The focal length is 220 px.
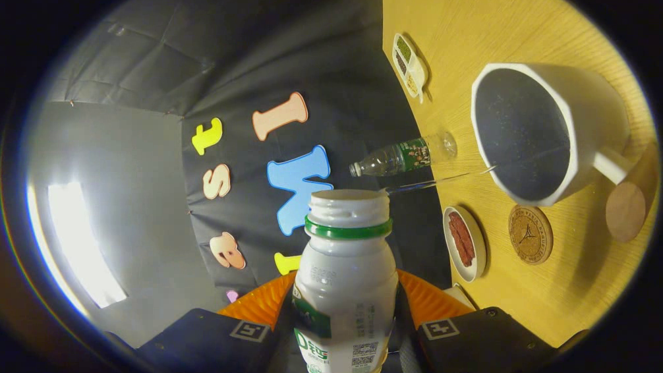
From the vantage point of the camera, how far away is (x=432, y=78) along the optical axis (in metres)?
0.362

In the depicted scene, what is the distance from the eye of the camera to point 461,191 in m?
0.401

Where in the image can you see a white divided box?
(410,66)

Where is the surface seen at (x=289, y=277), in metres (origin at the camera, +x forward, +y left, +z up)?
(0.124, 0.028, -0.066)

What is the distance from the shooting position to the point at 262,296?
3.92 inches

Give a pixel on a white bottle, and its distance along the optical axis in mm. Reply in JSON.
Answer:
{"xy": [346, 290], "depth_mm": 87}

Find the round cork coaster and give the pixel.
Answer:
[531,234]

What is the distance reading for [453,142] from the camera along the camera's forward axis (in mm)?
365

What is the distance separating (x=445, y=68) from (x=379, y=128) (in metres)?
0.497

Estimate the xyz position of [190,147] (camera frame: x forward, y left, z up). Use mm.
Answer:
(1183, 930, 285)

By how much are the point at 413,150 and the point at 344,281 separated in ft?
1.173

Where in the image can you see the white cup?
(537,131)

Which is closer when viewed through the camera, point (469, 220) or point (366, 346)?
point (366, 346)

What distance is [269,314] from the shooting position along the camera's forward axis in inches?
3.28

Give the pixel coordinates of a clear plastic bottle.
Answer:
(406, 157)

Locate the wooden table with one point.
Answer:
[481, 0]

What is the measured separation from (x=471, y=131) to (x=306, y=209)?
696mm

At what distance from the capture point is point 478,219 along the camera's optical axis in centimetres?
32.8

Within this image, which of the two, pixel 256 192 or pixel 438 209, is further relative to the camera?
pixel 256 192

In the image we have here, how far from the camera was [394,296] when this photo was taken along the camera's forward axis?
0.097 metres

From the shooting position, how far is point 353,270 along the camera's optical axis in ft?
0.296

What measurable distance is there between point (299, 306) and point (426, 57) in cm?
49.8

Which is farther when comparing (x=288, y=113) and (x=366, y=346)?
(x=288, y=113)
